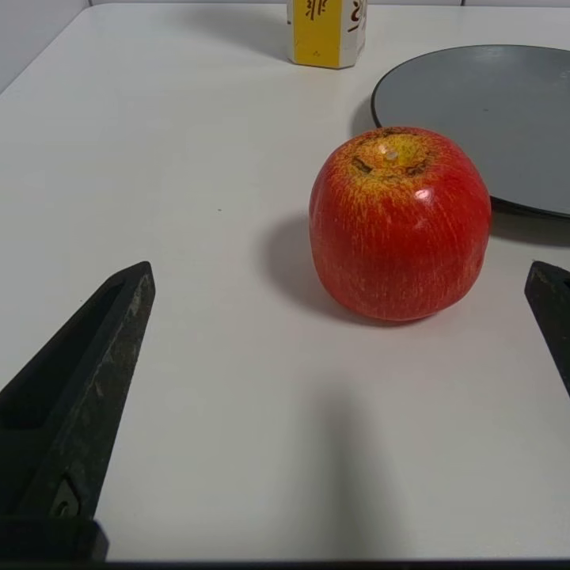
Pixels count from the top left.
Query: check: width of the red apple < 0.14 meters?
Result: yes
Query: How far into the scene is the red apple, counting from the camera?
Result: That's 0.187 meters.
